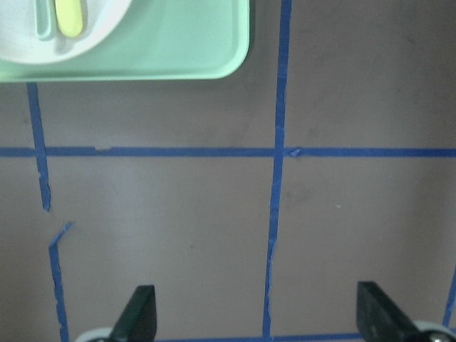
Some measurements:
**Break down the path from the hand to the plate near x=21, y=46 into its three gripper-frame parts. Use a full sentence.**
The hand-frame displacement from the fingertips to the plate near x=21, y=46 is 20.2 centimetres to the left, 15.6 centimetres up and 15.3 centimetres forward.

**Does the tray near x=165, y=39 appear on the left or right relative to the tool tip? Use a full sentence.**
To reach the tray, the hand has to go left.

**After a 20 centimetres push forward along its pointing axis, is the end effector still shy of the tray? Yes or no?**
no

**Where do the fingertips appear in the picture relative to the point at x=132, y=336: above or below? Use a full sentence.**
In the picture, the fingertips are above the point at x=132, y=336.

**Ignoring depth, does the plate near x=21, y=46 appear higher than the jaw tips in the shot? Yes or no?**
Yes.

